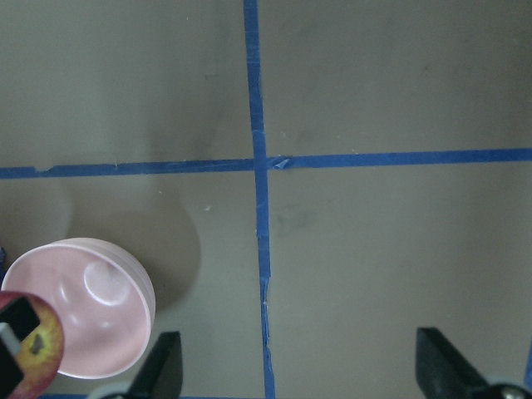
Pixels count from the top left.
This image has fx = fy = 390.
the small pink bowl near (98, 288) left or right of hand:
left
gripper-frame offset to the apple near (39, 357) (cm; use signs: + is right and up and forward):
-16, -5, 7
